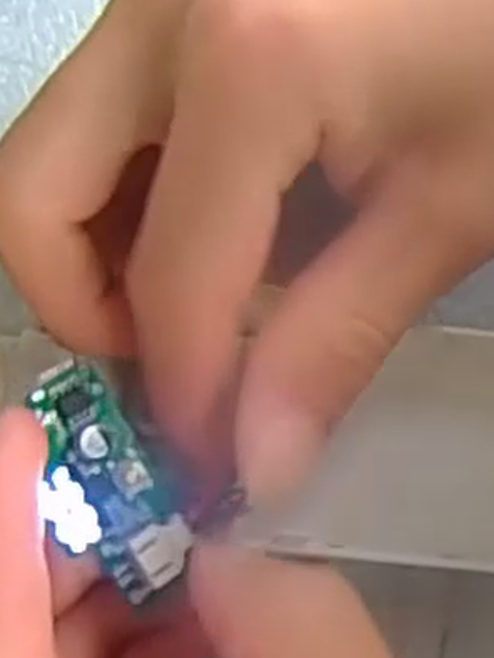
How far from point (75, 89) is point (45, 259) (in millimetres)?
27

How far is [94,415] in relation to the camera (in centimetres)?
18.8

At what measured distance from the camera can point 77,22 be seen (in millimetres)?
255

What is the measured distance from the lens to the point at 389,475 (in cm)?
22.2

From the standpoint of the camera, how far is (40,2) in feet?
0.839

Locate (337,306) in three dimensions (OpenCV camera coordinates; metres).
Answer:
(0.014, -0.004, 0.179)

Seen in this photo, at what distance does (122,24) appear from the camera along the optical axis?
17.7 centimetres

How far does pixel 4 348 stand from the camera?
0.671ft

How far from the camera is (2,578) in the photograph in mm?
158

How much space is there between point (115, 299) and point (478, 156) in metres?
0.063

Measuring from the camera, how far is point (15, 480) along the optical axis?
6.67 inches

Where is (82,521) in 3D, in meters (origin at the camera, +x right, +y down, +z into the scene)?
(-0.024, 0.028, 0.175)

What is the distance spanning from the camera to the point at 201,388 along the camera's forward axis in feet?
0.599

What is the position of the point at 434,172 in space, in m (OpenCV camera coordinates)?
(0.029, -0.024, 0.178)
